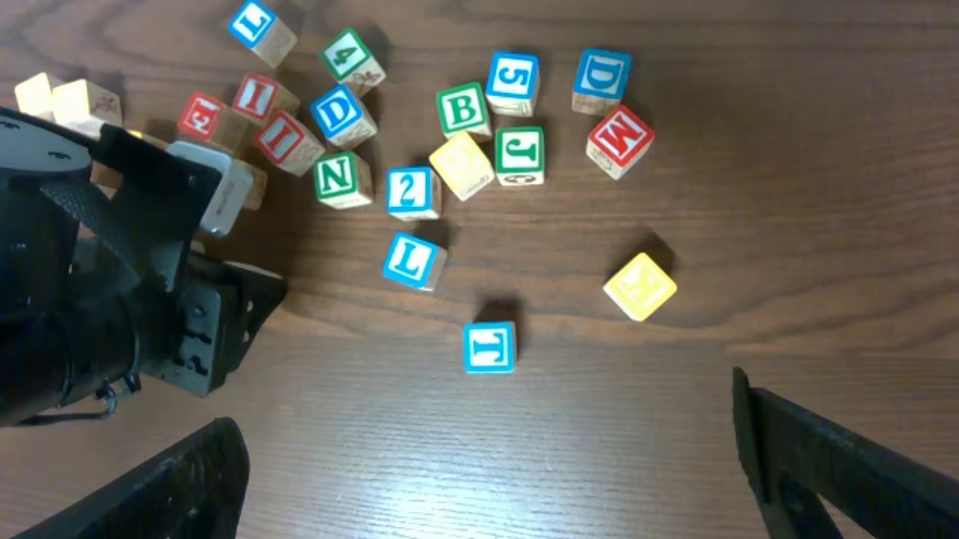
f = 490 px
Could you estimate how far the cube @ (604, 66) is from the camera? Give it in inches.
Close to 12.0 in.
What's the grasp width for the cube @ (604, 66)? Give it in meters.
Around 0.031 m across.
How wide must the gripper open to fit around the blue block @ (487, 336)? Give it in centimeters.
Probably around 3.2 cm.
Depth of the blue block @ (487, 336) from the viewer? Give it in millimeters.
About 302 mm.
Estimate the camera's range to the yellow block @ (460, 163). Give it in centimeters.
Approximately 31.5 cm.
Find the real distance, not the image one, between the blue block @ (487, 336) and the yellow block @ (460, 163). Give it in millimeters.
It's about 112 mm.
